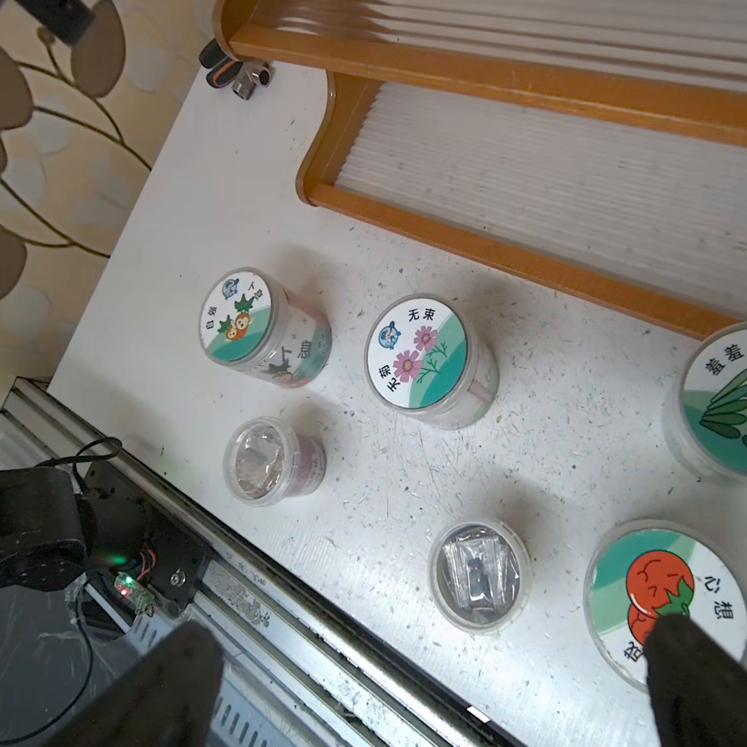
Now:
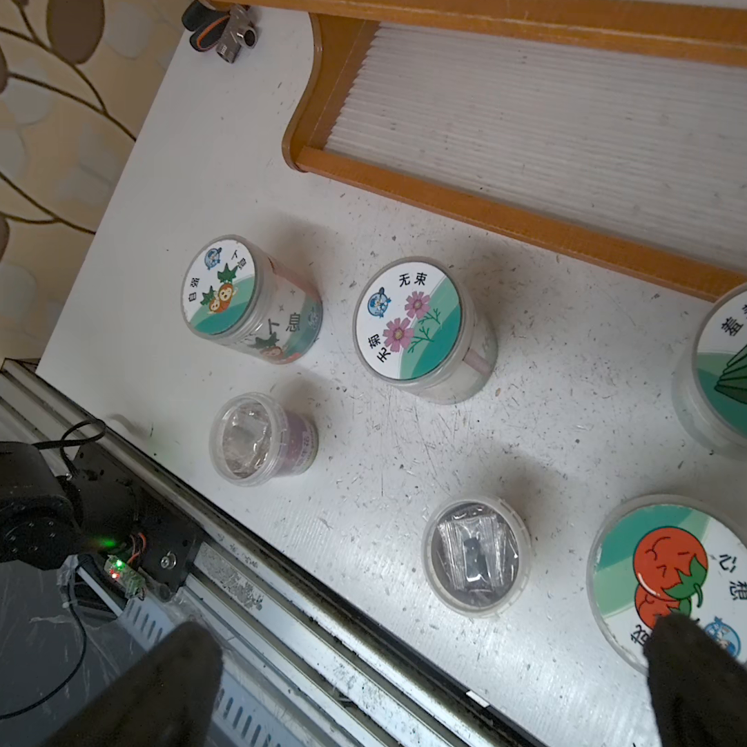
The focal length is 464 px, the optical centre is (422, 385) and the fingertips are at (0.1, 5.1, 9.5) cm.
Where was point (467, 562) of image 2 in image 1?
[471, 581]
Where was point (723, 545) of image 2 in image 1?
[708, 568]
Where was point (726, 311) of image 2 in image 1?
[710, 352]
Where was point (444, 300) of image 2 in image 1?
[451, 335]
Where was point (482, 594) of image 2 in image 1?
[485, 612]
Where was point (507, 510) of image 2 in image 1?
[509, 532]
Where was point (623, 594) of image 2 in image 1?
[617, 613]
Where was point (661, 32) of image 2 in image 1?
[650, 110]
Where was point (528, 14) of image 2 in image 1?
[532, 86]
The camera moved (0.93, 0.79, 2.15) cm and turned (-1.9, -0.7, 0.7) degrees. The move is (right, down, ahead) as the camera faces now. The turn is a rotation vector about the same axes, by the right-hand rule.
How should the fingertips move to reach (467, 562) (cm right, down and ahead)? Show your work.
Same point in image 1: (471, 581)
Lens distortion: small
Without the rotation = (471, 581) rotated by (1.9, 0.7, -0.7) degrees = (478, 563)
Disparity in x = 478 − 467 = 11 px
Pixels from centre = 478 − 422 = 56 px
Depth = (focal length × move right − pixels from centre × move ahead) / disparity = (464 × 0.93 − 56 × 2.15) / 11 = (431.52 − 120.4) / 11 = 311.12 / 11 = 28.3 cm
Right of the camera ≈ 2.8 cm
Down from the camera ≈ 10.1 cm
From the fingertips = (right, down, depth) − fingertips = (2.8, 10.1, 28.3) − (0.1, 5.1, 9.5) = (2.7, 5.0, 18.8) cm
Between the fingers? no
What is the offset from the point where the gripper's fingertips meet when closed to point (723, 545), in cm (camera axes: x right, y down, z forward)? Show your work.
Same point in image 1: (708, 568)
Lens distortion: small
Without the rotation = (708, 568) rotated by (1.9, 0.7, -0.7) degrees = (714, 548)
Disparity in x = 714 − 723 = -9 px, too small to triangulate
Estimated depth ≈ 22.1 cm
Right of the camera ≈ 14.3 cm
Down from the camera ≈ 7.1 cm
From the fingertips = (right, down, depth) − fingertips = (14.3, 7.1, 22.1) − (0.1, 5.1, 9.5) = (14.2, 2.0, 12.6) cm
Between the fingers? no
